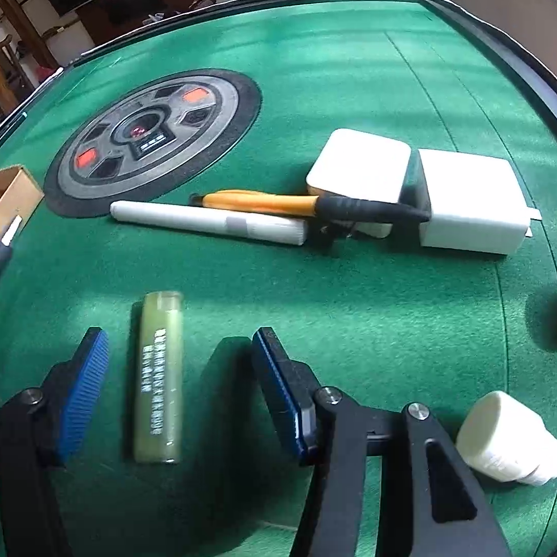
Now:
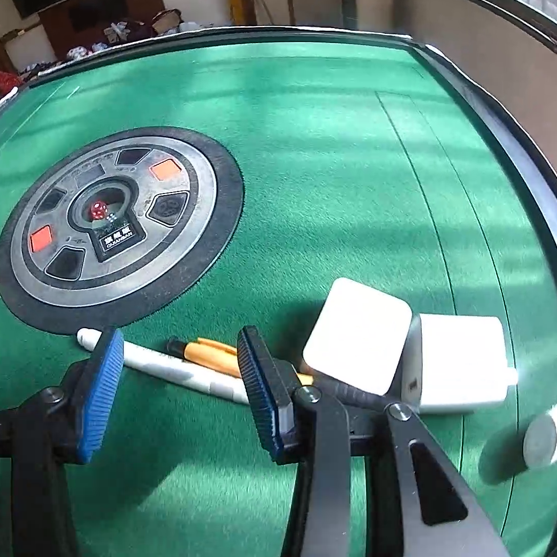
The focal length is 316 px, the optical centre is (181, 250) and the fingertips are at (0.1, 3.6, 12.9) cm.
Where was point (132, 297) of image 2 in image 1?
[162, 178]
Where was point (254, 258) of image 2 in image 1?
[268, 139]
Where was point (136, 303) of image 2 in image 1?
[165, 182]
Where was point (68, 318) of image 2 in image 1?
[106, 204]
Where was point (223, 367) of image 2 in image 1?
[238, 204]
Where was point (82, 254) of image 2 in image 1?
[121, 159]
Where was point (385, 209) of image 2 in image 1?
[388, 102]
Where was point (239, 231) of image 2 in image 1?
[256, 124]
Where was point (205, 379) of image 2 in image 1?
[221, 218]
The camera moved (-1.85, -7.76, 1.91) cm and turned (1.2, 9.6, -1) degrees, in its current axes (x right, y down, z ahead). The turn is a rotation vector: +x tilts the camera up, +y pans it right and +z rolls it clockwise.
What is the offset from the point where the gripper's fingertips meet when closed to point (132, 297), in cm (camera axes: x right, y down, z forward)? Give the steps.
Same point in image 1: (162, 178)
Lens distortion: small
Without the rotation = (162, 178) rotated by (-1.2, -9.6, 1) degrees = (109, 182)
Parallax in y = 182 - 297 = -115 px
Pixels from centre = 182 - 250 = -68 px
Depth = (focal length × move down - pixels from centre × move ahead) / parallax = (316 × (-7.76) - (-68) × 1.91) / (-115) = (-2452.16 - (-129.88)) / (-115) = -2322.28 / (-115) = 20.2 cm
Right of the camera = (x - centre x) × depth / focal length = (132 - 181) × 20.2 / 316 = -3.1 cm
Down from the camera = (y - centre y) × depth / focal length = (297 - 250) × 20.2 / 316 = 3.0 cm
From the fingertips = (right, down, depth) - fingertips = (-3.1, 3.0, 20.2) - (0.1, 3.6, 12.9) = (-3.2, -0.6, 7.3) cm
Is that point where the fingertips would close? no
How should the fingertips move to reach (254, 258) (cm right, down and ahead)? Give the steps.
Same point in image 1: (268, 139)
Lens distortion: too large to triangulate
Estimated depth ≈ 19.5 cm
Right of the camera = (x - centre x) × depth / focal length = (254 - 181) × 19.5 / 316 = 4.5 cm
Down from the camera = (y - centre y) × depth / focal length = (258 - 250) × 19.5 / 316 = 0.5 cm
From the fingertips = (right, down, depth) - fingertips = (4.5, 0.5, 19.5) - (0.1, 3.6, 12.9) = (4.4, -3.1, 6.6) cm
Is that point where the fingertips would close? no
